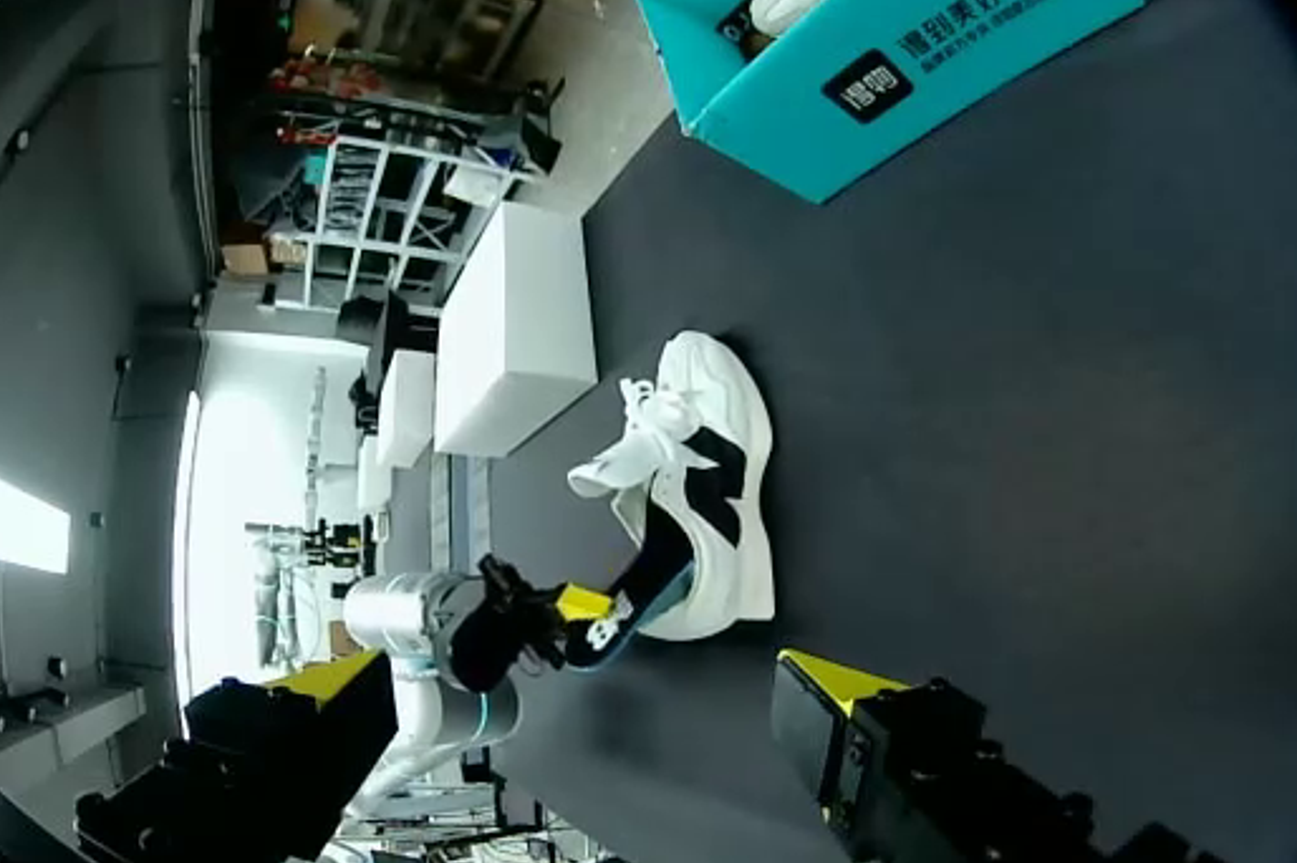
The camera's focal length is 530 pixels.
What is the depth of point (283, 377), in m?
4.346
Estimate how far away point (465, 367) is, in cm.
82.9
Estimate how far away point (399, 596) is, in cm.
53.0
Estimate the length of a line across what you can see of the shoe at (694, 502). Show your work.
Actual size ≈ 24.3 cm
Endpoints: (638, 382), (750, 619)
Size in the image = √((750 - 638)² + (619 - 382)²) = 262 px
